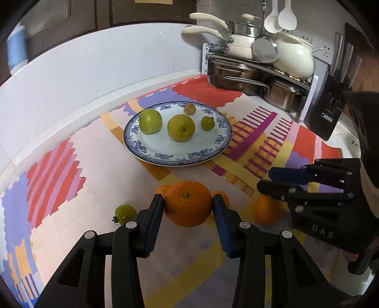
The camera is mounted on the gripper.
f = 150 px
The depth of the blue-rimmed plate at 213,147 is 25 centimeters.
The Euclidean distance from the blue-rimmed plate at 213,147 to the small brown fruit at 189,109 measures 13 centimeters.
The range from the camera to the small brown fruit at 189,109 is 32 centimeters.
